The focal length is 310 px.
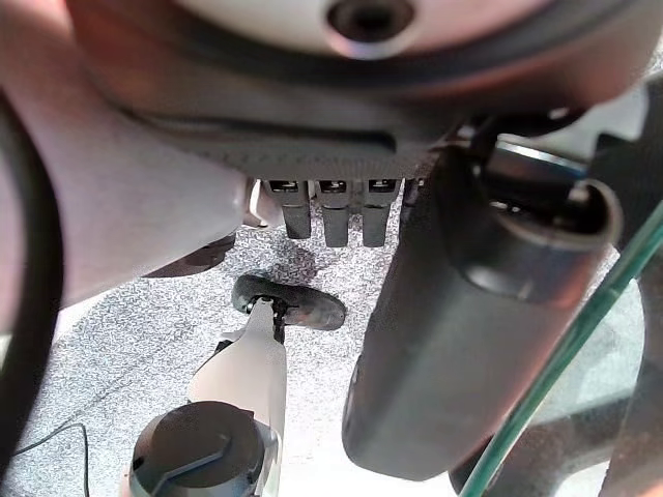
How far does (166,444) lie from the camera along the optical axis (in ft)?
0.716

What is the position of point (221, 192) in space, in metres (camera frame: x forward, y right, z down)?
(0.096, -0.039, -0.021)

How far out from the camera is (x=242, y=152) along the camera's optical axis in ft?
0.185

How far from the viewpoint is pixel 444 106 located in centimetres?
5.1

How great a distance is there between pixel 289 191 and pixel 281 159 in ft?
0.167

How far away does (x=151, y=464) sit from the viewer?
0.207m

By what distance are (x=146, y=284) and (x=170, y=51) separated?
2.046ft

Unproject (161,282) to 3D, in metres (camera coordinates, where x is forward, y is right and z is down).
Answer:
(0.557, -0.329, 0.038)

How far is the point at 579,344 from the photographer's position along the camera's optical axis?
0.468 feet

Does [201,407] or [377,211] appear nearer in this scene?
[377,211]

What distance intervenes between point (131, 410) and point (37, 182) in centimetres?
81.7

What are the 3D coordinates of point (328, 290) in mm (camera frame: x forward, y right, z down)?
(575, -34, 55)

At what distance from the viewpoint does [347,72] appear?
0.151ft

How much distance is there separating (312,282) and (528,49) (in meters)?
0.538

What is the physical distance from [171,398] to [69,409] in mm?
232

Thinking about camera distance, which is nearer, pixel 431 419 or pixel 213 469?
pixel 431 419

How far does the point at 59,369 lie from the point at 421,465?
32.91 inches

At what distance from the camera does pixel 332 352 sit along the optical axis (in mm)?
622

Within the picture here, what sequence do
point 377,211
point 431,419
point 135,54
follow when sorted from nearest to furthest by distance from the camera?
point 135,54 → point 431,419 → point 377,211

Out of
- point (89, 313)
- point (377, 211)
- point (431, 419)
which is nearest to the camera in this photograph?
point (431, 419)

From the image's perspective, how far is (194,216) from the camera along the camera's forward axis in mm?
87

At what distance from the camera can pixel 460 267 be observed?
1.67 inches
